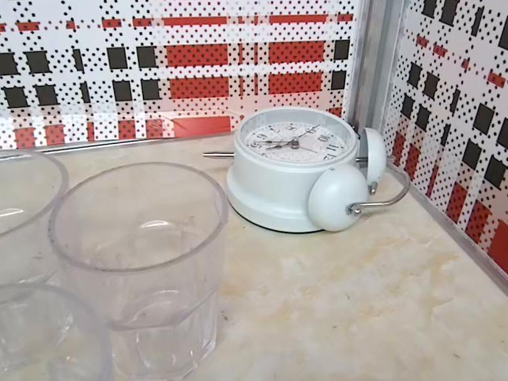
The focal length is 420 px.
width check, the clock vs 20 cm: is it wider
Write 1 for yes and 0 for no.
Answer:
0
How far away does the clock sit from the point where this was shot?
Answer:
About 31.7 cm.
